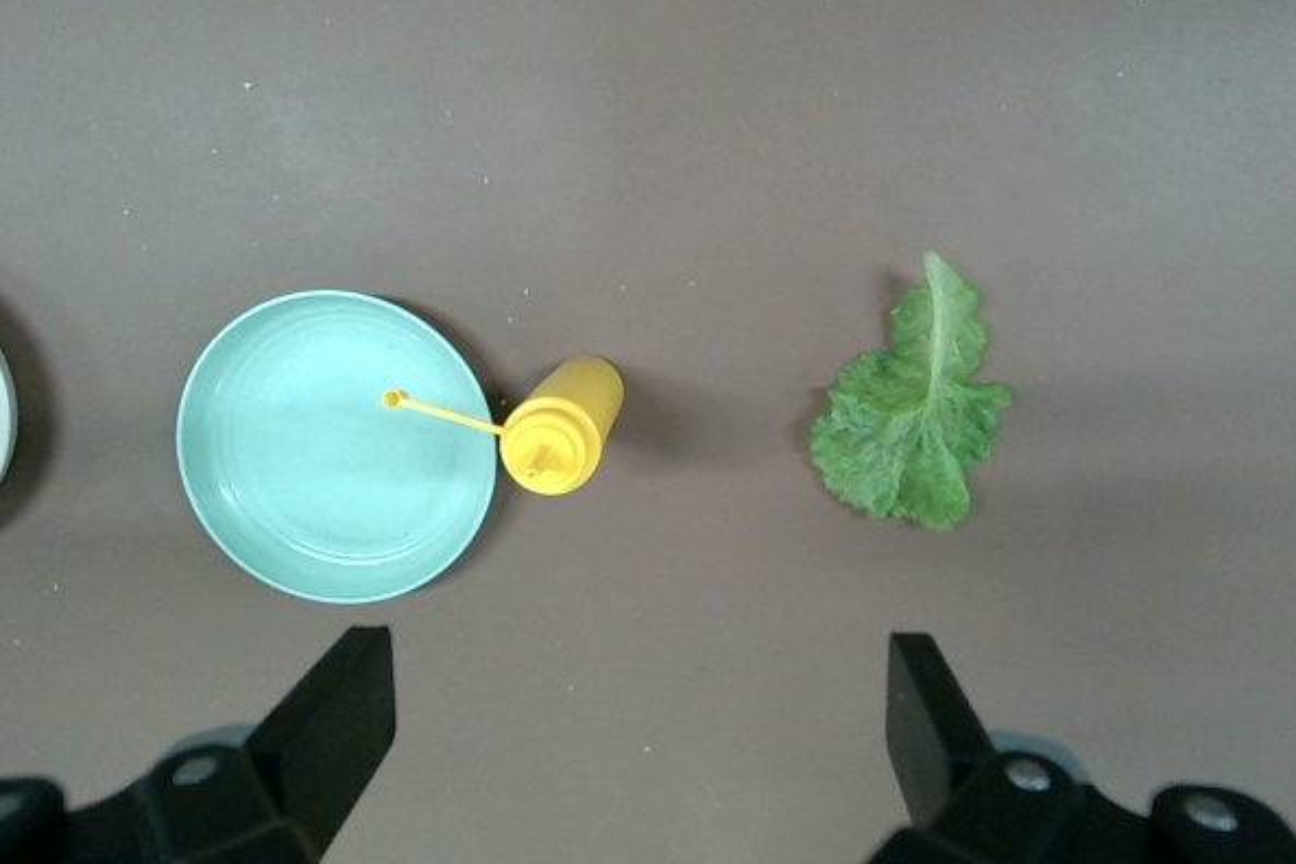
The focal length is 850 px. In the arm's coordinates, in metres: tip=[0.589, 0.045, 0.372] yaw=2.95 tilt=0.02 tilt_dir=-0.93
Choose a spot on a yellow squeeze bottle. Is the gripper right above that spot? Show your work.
Yellow squeeze bottle: pixel (559, 426)
Where the gripper would land: (691, 378)
Gap right in the picture ≈ -0.057 m
Gap up in the picture ≈ -0.001 m
Picture right, in the arm's axes = (cos(yaw), sin(yaw)) = (cos(2.95), sin(2.95)) = (-0.982, 0.190)
Picture up, in the arm's axes = (-sin(yaw), cos(yaw)) = (-0.190, -0.982)
Move = gap right * picture right + gap up * picture up = -0.057 * (-0.982, 0.190) + (-0.001) * (-0.190, -0.982) = (0.056, -0.010) m
New position = tip + move = (0.589, 0.045) + (0.056, -0.010) = (0.645, 0.035) m
Distance to move = sqrt(0.056^2 + (-0.010)^2) = 0.057 m
Lined up (within 0.02 m)? 0.057 >= 0.02, so no
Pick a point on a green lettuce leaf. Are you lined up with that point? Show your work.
Green lettuce leaf: pixel (900, 439)
Where the gripper would land: (691, 378)
Gap right in the picture ≈ 0.128 m
Gap up in the picture ≈ -0.037 m
Picture right, in the arm's axes = (cos(yaw), sin(yaw)) = (cos(2.95), sin(2.95)) = (-0.982, 0.190)
Picture up, in the arm's axes = (-sin(yaw), cos(yaw)) = (-0.190, -0.982)
Move = gap right * picture right + gap up * picture up = 0.128 * (-0.982, 0.190) + (-0.037) * (-0.190, -0.982) = (-0.119, 0.061) m
New position = tip + move = (0.589, 0.045) + (-0.119, 0.061) = (0.470, 0.106) m
Distance to move = sqrt((-0.119)^2 + 0.061^2) = 0.134 m
Lined up (within 0.02 m)? 0.134 >= 0.02, so no
